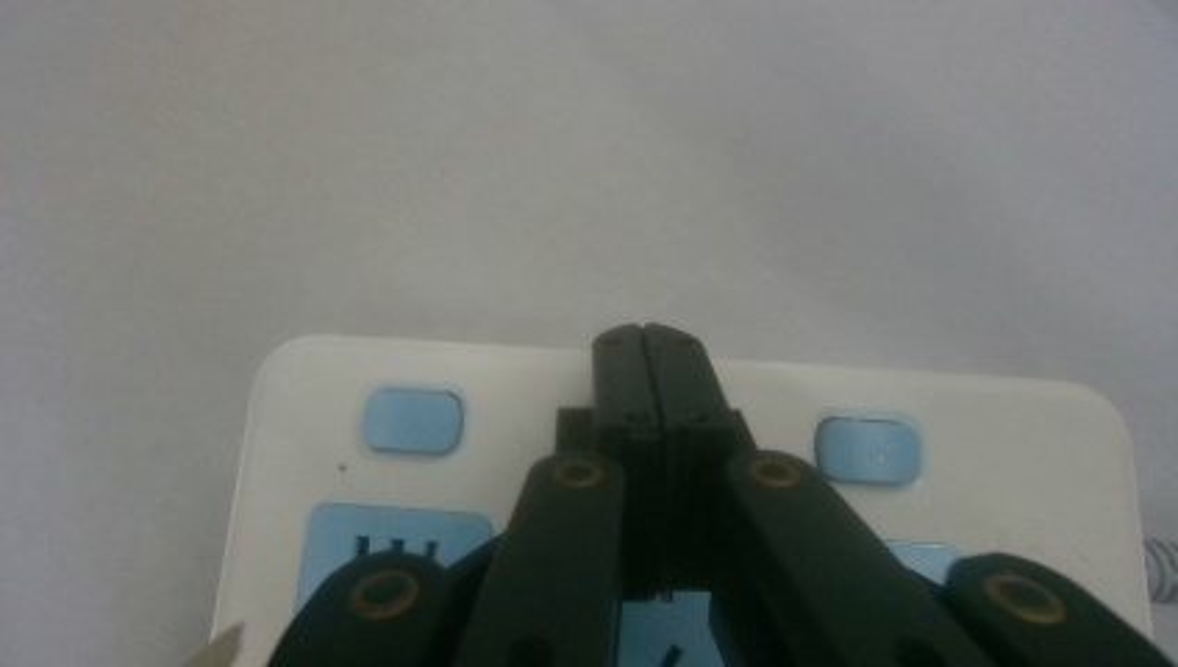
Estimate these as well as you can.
What would the blue switch near <865, 448> measure tip to tip (cm)? Number only.

1.9

Looking at the blue switch near <865, 448>, how wide is it (cm)? Number only.

1.2

Using depth, how far is the blue switch near <865, 448> from the white power strip near <1023, 487> (cm)? Number only.

3.0

